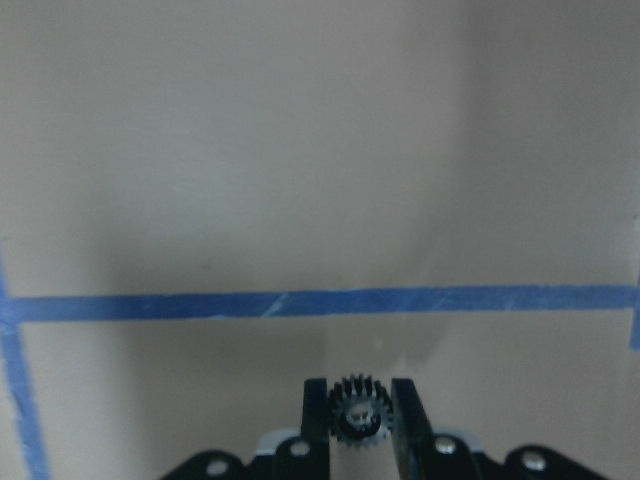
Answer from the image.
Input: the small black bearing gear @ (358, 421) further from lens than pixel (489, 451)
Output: Nope.
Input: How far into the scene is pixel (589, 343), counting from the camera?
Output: 19 centimeters.
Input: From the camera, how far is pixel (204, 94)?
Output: 17 centimeters.
